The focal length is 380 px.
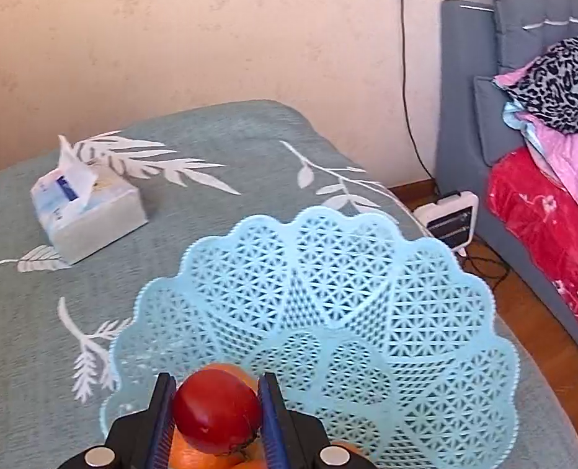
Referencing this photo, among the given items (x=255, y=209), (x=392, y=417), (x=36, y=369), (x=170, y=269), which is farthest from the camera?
(x=255, y=209)

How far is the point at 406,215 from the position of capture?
0.340 m

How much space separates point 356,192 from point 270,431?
0.307 metres

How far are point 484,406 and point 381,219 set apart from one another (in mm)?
128

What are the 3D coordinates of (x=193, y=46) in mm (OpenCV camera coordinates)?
(-251, -564, 1004)

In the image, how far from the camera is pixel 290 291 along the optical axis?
0.257m

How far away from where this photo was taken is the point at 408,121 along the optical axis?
4.682 ft

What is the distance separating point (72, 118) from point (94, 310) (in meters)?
0.941

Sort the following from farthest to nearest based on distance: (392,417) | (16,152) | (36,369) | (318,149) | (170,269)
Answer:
1. (16,152)
2. (318,149)
3. (170,269)
4. (36,369)
5. (392,417)

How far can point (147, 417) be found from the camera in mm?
83

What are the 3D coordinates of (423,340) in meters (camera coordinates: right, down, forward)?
(0.085, 0.061, 0.219)

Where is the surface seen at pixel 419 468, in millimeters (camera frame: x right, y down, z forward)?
(74, 115, 163)

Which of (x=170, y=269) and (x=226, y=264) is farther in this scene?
(x=170, y=269)

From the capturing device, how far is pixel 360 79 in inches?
49.56

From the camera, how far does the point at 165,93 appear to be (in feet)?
3.446

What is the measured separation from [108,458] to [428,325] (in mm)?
201

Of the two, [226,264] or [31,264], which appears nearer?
[226,264]

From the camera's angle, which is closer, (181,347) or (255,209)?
(181,347)

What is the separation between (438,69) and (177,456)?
5.125 ft

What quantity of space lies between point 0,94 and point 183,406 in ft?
3.843

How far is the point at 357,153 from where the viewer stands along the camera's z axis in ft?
4.693

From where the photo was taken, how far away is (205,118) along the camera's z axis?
49.6 centimetres

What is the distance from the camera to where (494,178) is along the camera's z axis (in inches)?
48.75
